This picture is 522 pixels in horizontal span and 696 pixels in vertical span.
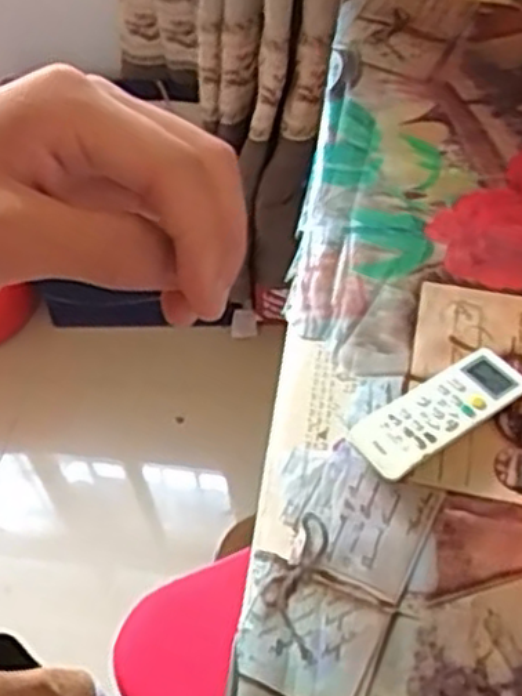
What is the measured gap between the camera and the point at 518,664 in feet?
1.767

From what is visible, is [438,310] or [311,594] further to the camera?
[438,310]

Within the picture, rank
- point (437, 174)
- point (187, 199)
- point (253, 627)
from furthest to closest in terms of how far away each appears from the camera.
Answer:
point (437, 174) > point (253, 627) > point (187, 199)

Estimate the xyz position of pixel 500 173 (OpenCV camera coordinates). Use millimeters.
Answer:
(213, -156, 787)

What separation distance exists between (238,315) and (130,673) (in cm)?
93.9

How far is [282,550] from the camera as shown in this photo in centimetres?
58.6

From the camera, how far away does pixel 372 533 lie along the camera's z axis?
58.8cm

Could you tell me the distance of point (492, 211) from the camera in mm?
763

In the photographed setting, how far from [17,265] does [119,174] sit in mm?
40

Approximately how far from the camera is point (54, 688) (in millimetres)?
474

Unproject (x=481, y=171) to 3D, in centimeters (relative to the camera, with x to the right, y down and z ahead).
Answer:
(19.7, -15.7, 79.0)

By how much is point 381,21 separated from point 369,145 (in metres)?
0.202

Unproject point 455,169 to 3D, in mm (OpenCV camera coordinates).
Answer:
(174, -161, 793)

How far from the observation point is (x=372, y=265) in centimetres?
72.2

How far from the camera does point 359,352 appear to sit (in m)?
0.675

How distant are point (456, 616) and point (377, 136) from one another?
1.452ft

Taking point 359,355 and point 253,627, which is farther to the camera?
point 359,355

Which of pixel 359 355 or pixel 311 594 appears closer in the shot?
pixel 311 594

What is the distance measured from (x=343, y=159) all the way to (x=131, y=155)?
1.852 feet

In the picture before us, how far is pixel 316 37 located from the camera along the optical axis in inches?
44.35

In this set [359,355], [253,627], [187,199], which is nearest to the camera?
[187,199]

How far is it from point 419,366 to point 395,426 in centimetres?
7.1

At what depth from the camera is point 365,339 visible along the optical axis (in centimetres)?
68.3
